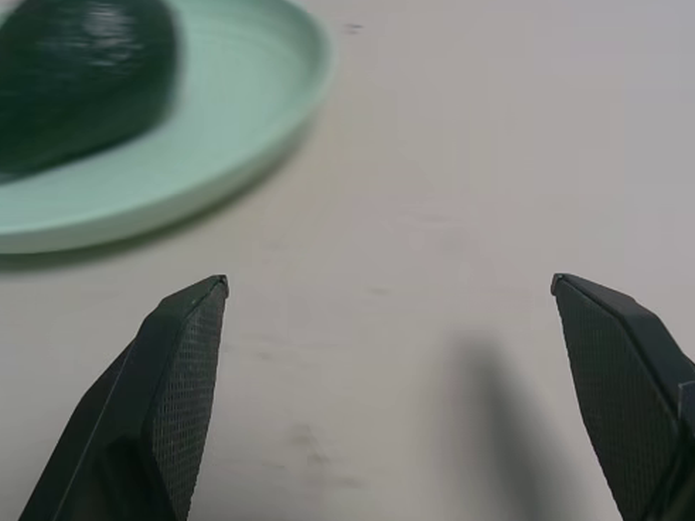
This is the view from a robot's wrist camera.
### If I'm looking through this camera, how far away is the surface at 252,425?
Options: 5 in | 9 in
5 in

### Estimate depth: the surface at 520,445.
Options: 3 in | 5 in | 2 in | 1 in
5 in

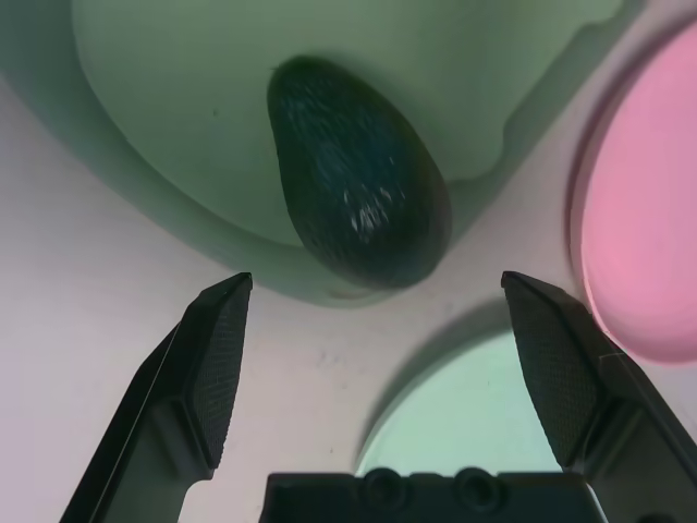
### If I'm looking through this camera, how far away is the surface at 374,458?
Options: 3 in | 9 in | 5 in
9 in

### Estimate depth: the surface at 317,264.
Options: 5 in | 8 in
8 in

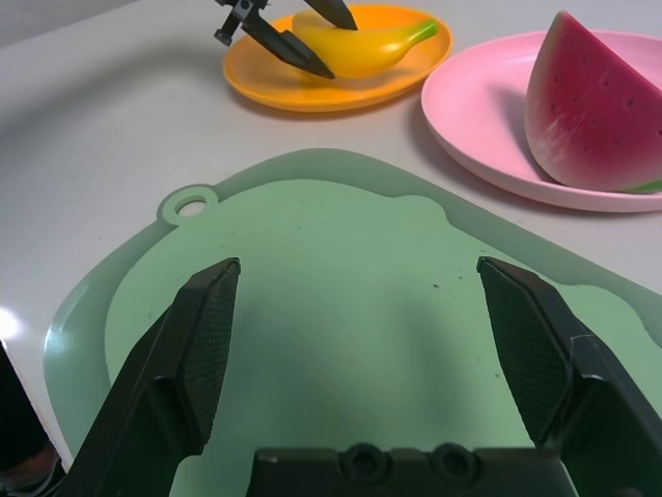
### If I'm looking through this camera, how far away is the surface at 500,436?
Options: 6 in | 12 in | 3 in
6 in

### Estimate depth: the surface at 539,25.
Options: 9 in | 15 in | 37 in | 23 in
15 in

